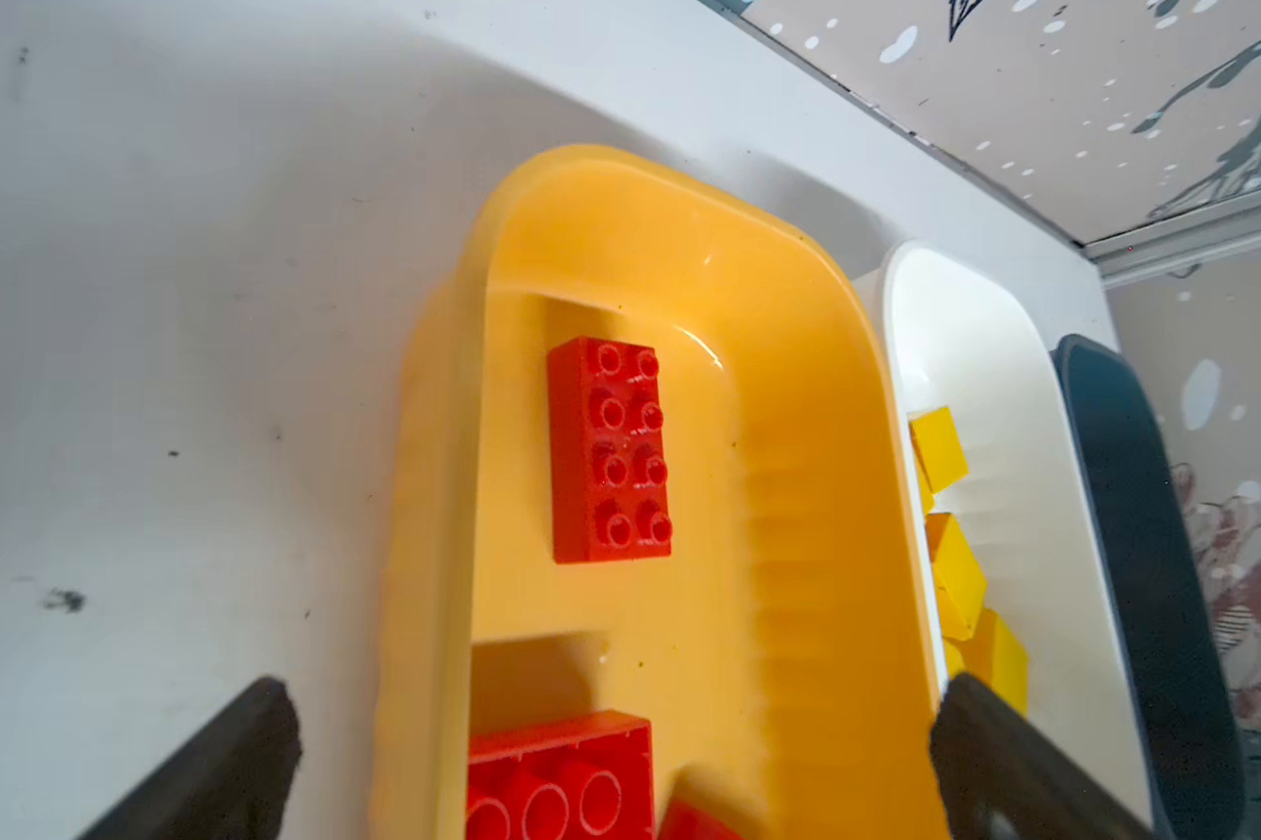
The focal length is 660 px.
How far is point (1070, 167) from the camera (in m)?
0.58
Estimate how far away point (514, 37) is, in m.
0.25
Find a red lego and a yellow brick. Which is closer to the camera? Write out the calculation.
Red lego: at (611, 522), depth ≈ 19.0 cm
Yellow brick: at (958, 571), depth ≈ 28.5 cm
Depths: 19.0 < 28.5
Answer: red lego
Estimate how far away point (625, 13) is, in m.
0.30
